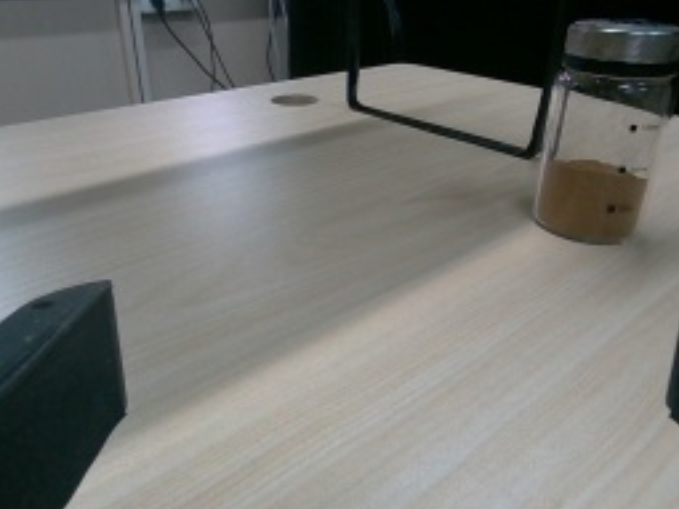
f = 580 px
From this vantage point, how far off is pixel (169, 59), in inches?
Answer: 67.4
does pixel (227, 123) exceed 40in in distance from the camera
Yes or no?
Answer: no
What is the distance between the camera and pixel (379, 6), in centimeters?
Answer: 152.0
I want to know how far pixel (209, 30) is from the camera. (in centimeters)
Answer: 175.6
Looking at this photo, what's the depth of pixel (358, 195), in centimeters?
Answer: 36.8
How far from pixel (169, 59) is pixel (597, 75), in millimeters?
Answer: 1640
